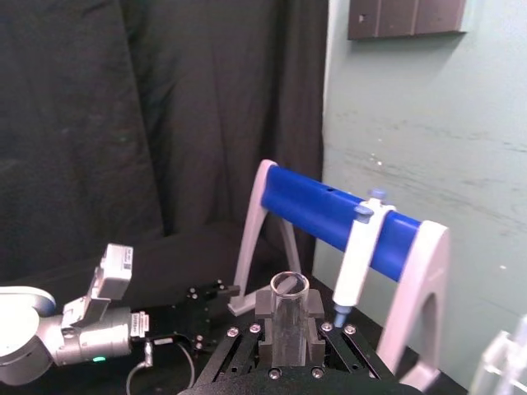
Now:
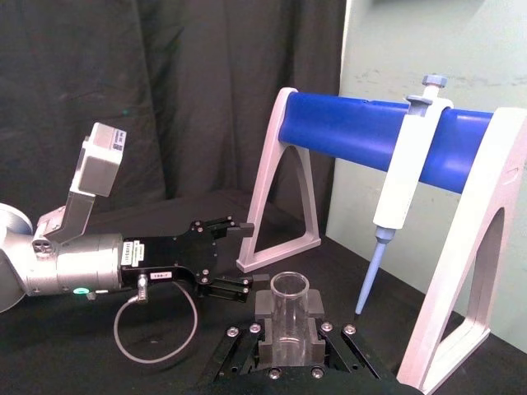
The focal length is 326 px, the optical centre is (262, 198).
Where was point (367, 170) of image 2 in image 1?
hidden
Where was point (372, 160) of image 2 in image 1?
[334, 241]
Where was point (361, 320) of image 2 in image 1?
hidden
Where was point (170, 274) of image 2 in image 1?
[170, 339]
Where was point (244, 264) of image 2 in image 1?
[235, 308]
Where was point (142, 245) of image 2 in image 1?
[147, 316]
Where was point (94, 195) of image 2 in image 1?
[109, 299]
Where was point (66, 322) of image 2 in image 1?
[83, 371]
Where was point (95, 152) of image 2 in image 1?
[111, 273]
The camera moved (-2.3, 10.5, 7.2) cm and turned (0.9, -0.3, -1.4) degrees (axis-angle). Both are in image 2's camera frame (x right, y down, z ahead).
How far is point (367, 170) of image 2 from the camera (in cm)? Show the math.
In image 1: hidden, so can't triangulate
Estimated depth ~ 90.7 cm
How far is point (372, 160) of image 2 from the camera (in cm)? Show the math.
In image 1: (334, 241)
Lens distortion: small
Without the rotation = (334, 241) rotated by (-0.9, 0.3, 1.4) degrees = (335, 248)
Parallax in y = 248 - 160 = 88 px
Pixels from centre = 248 - 198 = 50 px
Depth = (focal length * move down - pixels from centre * move ahead) / parallax = (326 * 10.5 - 50 * 7.2) / 88 = (3423 - 360) / 88 = 3063 / 88 = 34.8 cm
